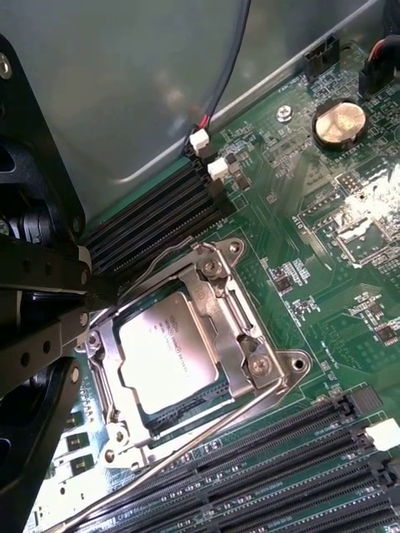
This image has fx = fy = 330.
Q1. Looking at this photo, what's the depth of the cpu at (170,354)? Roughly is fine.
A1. Approximately 14 cm.

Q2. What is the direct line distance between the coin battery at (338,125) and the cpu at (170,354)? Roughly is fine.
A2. Approximately 12 cm.

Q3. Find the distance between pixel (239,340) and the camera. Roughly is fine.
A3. Approximately 13 cm.

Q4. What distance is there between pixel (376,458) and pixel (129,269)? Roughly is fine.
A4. Approximately 13 cm.

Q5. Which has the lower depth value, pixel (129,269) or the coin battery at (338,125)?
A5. The coin battery at (338,125).

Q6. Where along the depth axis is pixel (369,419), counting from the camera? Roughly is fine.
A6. Approximately 11 cm.

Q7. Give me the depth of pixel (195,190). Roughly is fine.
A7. Approximately 16 cm.

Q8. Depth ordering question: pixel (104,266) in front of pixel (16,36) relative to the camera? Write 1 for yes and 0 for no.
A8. 0

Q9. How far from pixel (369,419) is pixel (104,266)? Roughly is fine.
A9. Approximately 14 cm.

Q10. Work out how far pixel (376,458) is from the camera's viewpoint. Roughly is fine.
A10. Approximately 10 cm.

